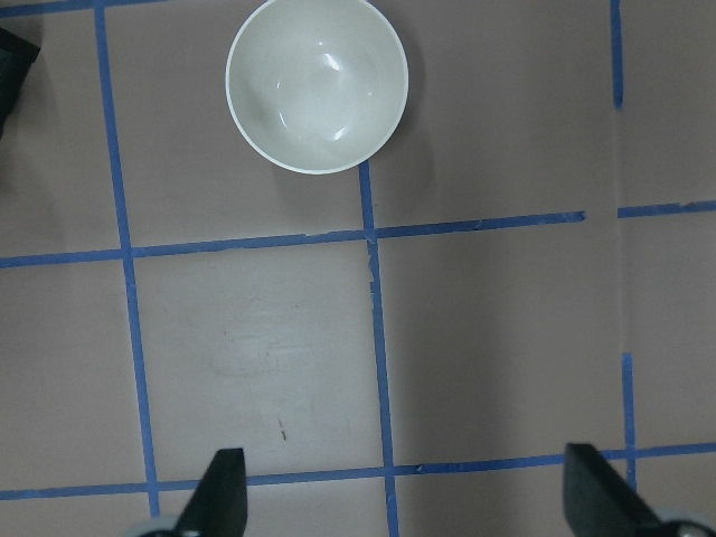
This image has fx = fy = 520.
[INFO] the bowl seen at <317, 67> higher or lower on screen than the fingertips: higher
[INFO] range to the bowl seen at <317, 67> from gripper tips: 16 inches
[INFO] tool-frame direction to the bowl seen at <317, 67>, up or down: up
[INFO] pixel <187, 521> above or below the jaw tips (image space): below
